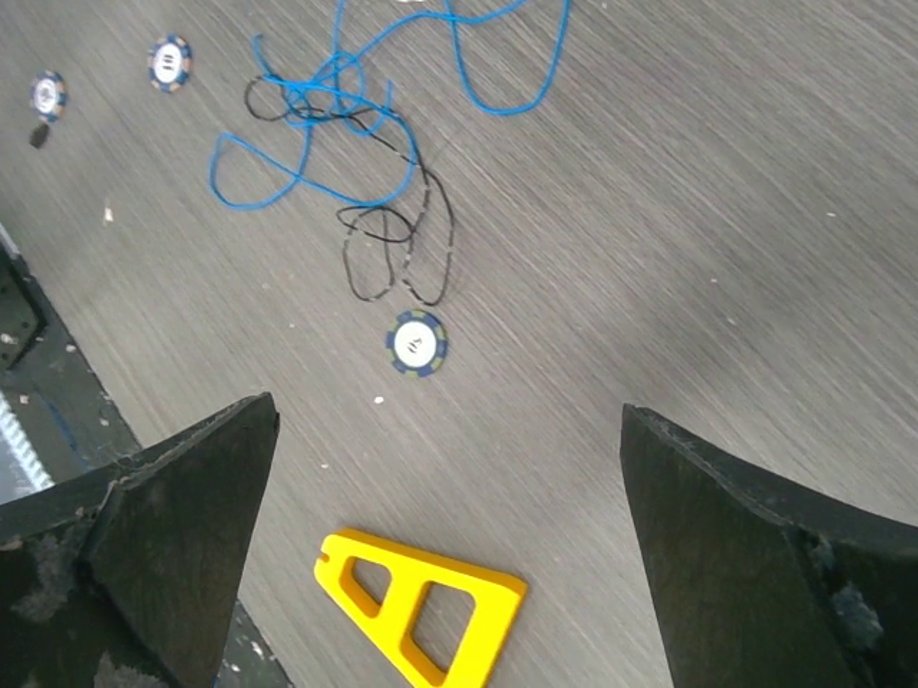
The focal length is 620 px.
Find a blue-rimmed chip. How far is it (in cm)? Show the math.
Position in the image: (49, 99)
Opposite edges: (48, 70), (48, 122)
Span in pixels = 122 - 70 = 52 px
True span ≈ 4.2 cm
Distance = focal length * true span / span in pixels = 620 * 4.2 / 52 = 50.1 cm
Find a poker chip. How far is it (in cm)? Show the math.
Position in the image: (416, 340)
Opposite edges: (416, 310), (416, 376)
Span in pixels = 376 - 310 = 66 px
True span ≈ 3.9 cm
Distance = focal length * true span / span in pixels = 620 * 3.9 / 66 = 36.6 cm
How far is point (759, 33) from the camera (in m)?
0.292
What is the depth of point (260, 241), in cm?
42.1
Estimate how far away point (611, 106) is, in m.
0.322
